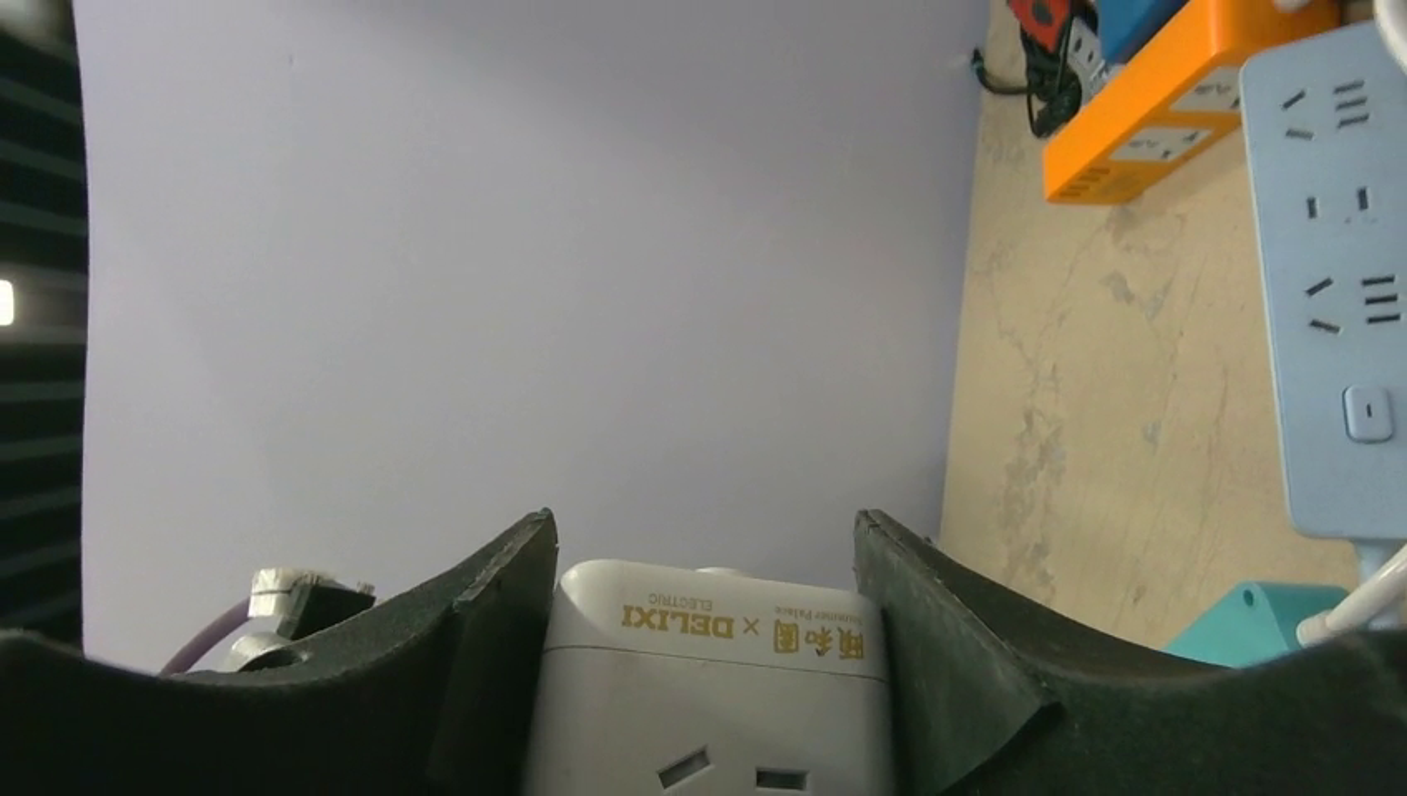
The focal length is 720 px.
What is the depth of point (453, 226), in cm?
73.6
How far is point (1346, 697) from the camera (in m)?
0.04
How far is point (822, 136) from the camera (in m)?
0.71
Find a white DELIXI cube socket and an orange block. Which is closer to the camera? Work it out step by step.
White DELIXI cube socket: pixel (715, 675), depth: about 10.6 cm
Orange block: pixel (1165, 108), depth: about 30.9 cm
Depths: 10.6 < 30.9
Closer: white DELIXI cube socket
